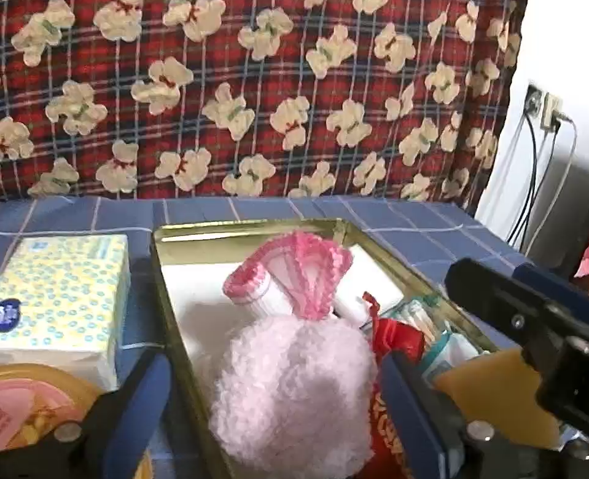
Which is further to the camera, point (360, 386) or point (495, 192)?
point (495, 192)

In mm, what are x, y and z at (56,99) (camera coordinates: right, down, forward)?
(-278, -171, 357)

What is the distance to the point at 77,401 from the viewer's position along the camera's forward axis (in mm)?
133

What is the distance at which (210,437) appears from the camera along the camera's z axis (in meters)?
0.14

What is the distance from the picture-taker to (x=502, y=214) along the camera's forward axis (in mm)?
802

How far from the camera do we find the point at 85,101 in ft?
1.24

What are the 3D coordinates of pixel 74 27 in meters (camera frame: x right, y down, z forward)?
(-0.243, -0.246, 0.323)

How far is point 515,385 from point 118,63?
474mm

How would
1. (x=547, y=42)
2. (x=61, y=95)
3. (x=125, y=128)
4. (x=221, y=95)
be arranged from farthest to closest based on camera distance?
1. (x=547, y=42)
2. (x=221, y=95)
3. (x=125, y=128)
4. (x=61, y=95)

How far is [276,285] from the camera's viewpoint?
0.652 ft

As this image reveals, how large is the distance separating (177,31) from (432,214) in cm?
48.1

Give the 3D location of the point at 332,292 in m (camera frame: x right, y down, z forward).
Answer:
(0.020, 0.028, 0.195)

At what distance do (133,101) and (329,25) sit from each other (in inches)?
11.13

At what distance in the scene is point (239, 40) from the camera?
0.42 metres

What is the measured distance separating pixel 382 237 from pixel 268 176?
0.19 meters

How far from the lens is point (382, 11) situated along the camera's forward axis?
0.48m

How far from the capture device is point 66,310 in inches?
7.11

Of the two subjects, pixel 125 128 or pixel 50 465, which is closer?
pixel 50 465

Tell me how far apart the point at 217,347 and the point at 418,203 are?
0.50 meters

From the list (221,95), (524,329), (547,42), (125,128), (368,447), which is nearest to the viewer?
(524,329)

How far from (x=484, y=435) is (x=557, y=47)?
969 mm

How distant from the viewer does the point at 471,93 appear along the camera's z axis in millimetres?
601

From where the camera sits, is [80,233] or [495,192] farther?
[495,192]
